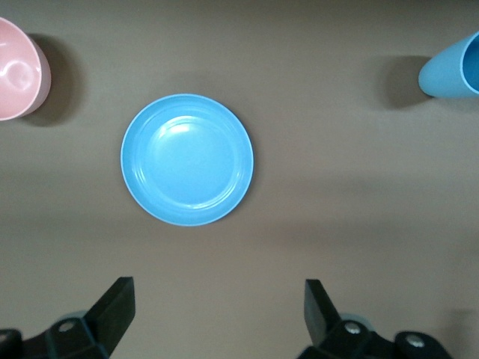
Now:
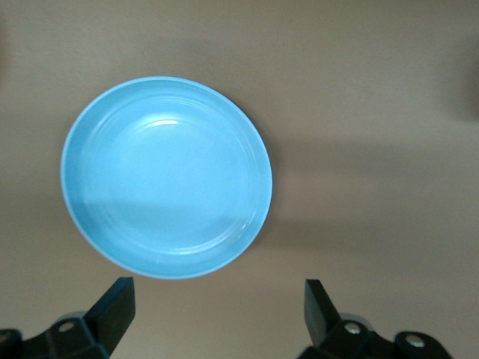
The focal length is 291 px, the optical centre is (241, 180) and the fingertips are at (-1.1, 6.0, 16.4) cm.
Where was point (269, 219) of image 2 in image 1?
[252, 185]
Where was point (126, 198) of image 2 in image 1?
[159, 175]
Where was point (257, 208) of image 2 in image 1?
[243, 175]
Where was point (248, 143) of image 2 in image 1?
[238, 135]
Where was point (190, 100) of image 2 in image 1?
[198, 108]
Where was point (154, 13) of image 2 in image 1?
[175, 57]
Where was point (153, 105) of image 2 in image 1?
[175, 112]
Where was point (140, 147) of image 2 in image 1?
[167, 140]
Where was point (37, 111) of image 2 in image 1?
[105, 121]
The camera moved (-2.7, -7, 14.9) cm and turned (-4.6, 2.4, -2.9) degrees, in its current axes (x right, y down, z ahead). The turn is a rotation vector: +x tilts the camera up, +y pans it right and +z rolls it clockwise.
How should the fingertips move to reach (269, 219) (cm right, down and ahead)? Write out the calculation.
Same point in image 1: (252, 185)
Lens distortion: small
Without the rotation = (252, 185) rotated by (4.6, -2.4, 2.9) degrees = (240, 162)
Shift in y = 162 − 219 = -57 px
Pixels from centre = 162 − 180 = -18 px
Depth = (focal length × move down − pixels from centre × move ahead) / shift = (291 × (-7) − (-18) × 14.9) / (-57) = (-2037 − (-268.2)) / (-57) = -1768.8 / (-57) = 31.0 cm
Right of the camera = (x − centre x) × depth / focal length = (269 − 241) × 31.0 / 291 = 3.0 cm
Down from the camera = (y − centre y) × depth / focal length = (219 − 180) × 31.0 / 291 = 4.2 cm
Offset = (right, down, depth) − fingertips = (3.0, 4.2, 31.0) − (-1.1, 6.0, 16.4) = (4.1, -1.8, 14.6) cm
If I closed now, would that point be between the fingertips? no
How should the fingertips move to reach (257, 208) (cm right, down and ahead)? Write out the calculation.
Same point in image 1: (243, 175)
Lens distortion: small
Without the rotation = (243, 175) rotated by (4.6, -2.4, 2.9) degrees = (232, 151)
Shift in y = 151 − 208 = -57 px
Pixels from centre = 151 − 180 = -29 px
Depth = (focal length × move down − pixels from centre × move ahead) / shift = (291 × (-7) − (-29) × 14.9) / (-57) = (-2037 − (-432.1)) / (-57) = -1604.9 / (-57) = 28.2 cm
Right of the camera = (x − centre x) × depth / focal length = (257 − 241) × 28.2 / 291 = 1.6 cm
Down from the camera = (y − centre y) × depth / focal length = (208 − 180) × 28.2 / 291 = 2.7 cm
Offset = (right, down, depth) − fingertips = (1.6, 2.7, 28.2) − (-1.1, 6.0, 16.4) = (2.7, -3.3, 11.8) cm
If I closed now, would that point be between the fingertips? no
